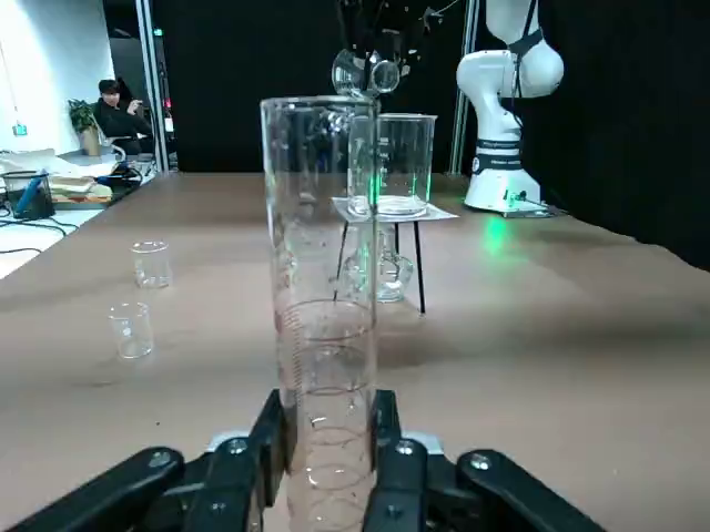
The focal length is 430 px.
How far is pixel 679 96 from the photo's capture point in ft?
2.698

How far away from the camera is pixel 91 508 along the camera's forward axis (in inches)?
3.40

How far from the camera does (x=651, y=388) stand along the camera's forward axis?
1.406 feet

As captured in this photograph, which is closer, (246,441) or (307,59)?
(246,441)

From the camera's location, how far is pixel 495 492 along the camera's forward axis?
9.1 centimetres

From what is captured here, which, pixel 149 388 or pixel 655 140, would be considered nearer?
pixel 149 388

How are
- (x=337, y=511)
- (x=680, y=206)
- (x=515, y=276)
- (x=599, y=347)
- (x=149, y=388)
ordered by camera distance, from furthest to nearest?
1. (x=680, y=206)
2. (x=515, y=276)
3. (x=599, y=347)
4. (x=149, y=388)
5. (x=337, y=511)

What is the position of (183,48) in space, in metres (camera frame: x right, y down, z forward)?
(-0.597, -0.772, 1.469)

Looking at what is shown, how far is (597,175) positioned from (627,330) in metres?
0.640

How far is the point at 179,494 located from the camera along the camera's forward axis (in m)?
0.094

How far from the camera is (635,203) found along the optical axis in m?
0.942

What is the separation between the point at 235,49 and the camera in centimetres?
149.1

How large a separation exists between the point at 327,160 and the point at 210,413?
329mm

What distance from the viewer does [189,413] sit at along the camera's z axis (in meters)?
0.374

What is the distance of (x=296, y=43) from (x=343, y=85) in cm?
112.4

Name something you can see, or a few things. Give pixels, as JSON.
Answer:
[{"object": "person", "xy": [120, 118]}]

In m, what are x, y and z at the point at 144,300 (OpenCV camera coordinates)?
(-0.289, 0.039, 0.584)

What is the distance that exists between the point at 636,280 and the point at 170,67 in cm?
154.3
